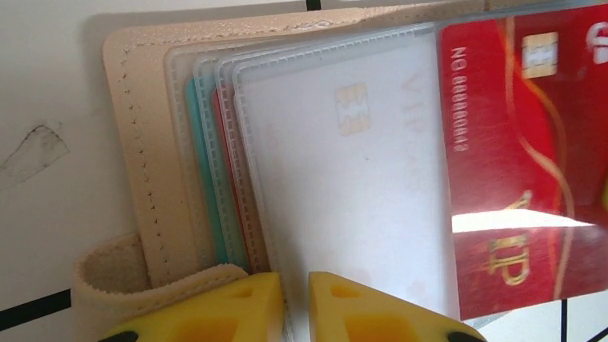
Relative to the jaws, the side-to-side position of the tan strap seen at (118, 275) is 3.6 centimetres left.
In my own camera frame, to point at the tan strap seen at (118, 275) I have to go up.
